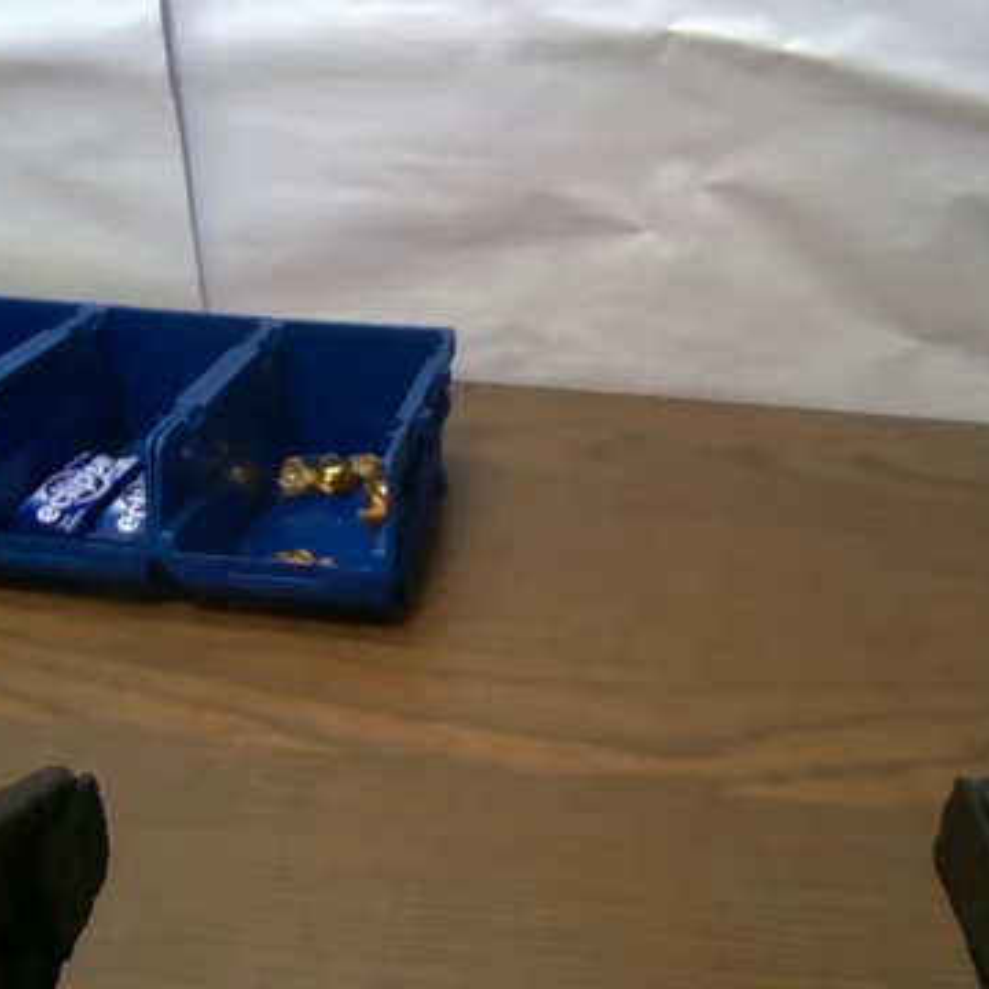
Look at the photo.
the blue plastic tray near x=45, y=383 offset from fingertips along pointing direction: 0.331 meters
lateral correction for the blue plastic tray near x=45, y=383: 0.241 meters to the left
